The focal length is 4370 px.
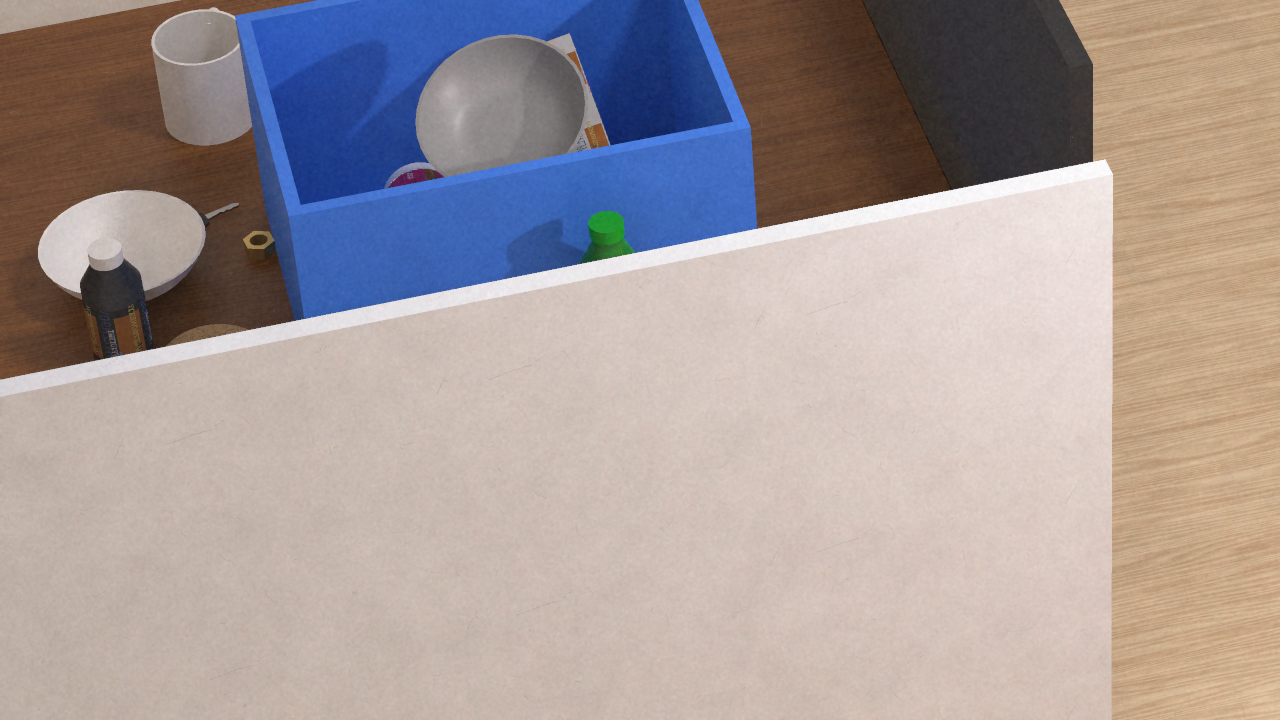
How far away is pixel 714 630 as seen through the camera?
11.971 ft

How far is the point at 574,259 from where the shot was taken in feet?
12.358

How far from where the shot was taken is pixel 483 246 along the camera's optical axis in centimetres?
373.5

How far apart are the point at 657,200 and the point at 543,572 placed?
37.2 centimetres

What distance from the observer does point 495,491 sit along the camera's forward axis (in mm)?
3496

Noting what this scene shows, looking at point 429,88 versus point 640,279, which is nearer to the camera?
point 640,279

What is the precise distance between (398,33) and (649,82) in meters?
0.249

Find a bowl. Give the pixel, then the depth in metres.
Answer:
[501,105], 3.831 metres

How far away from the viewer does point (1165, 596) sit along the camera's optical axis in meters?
4.534

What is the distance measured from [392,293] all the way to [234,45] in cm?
48.7

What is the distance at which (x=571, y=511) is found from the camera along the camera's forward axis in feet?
11.575

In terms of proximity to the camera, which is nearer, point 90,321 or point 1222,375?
point 90,321

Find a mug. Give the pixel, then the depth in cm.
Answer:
(201, 77), 406.5 cm

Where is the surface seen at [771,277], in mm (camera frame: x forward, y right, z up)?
(3421, 103, 65)

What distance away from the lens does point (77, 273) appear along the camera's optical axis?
13.026 ft

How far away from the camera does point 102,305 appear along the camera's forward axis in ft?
12.531

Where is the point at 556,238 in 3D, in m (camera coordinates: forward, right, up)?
(3.748, -0.072, 0.104)

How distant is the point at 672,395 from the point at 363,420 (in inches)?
9.82

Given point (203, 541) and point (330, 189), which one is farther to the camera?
point (330, 189)
